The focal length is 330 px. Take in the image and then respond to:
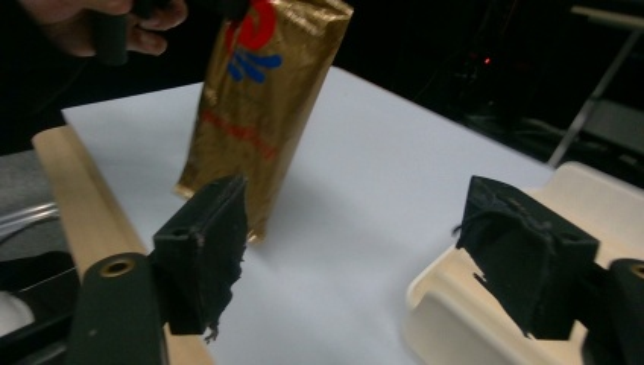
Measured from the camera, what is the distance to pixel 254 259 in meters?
0.31

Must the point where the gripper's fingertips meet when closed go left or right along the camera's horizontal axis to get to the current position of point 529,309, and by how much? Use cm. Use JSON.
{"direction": "right", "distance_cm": 3.6}

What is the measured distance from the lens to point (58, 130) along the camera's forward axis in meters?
0.48

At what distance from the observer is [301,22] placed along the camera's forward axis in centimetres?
19.9

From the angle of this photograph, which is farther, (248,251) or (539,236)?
(248,251)

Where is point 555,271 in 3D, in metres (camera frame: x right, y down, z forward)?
(0.047, 0.018, 0.066)

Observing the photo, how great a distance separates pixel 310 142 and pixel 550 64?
1.48 meters

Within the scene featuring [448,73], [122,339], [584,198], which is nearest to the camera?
[122,339]

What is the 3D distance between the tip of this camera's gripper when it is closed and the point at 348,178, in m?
0.31

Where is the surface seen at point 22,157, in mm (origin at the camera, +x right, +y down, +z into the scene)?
(-1277, -105, 1398)

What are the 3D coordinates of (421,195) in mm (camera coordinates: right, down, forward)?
(123, 16, 408)

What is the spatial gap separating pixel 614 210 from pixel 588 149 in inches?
75.14

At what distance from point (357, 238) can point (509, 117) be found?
189.4 centimetres

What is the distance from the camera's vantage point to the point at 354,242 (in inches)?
13.30

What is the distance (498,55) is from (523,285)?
7.330 feet

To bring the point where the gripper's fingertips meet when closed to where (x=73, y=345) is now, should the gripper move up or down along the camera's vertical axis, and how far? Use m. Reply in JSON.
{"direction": "down", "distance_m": 0.017}

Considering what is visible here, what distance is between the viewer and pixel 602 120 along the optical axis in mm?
1459

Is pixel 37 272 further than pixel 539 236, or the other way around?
pixel 37 272

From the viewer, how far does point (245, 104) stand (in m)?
0.23

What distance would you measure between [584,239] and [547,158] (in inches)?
78.07

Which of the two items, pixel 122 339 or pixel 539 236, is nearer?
pixel 122 339

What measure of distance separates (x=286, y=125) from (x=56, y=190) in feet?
1.09

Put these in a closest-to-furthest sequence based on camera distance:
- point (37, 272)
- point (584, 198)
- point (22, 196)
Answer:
point (584, 198), point (37, 272), point (22, 196)

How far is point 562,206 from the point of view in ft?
1.08

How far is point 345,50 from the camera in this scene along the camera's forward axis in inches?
66.49

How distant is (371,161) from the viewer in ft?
1.50

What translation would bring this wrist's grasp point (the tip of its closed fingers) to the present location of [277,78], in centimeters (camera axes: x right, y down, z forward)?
(-3.8, -7.4, 10.2)
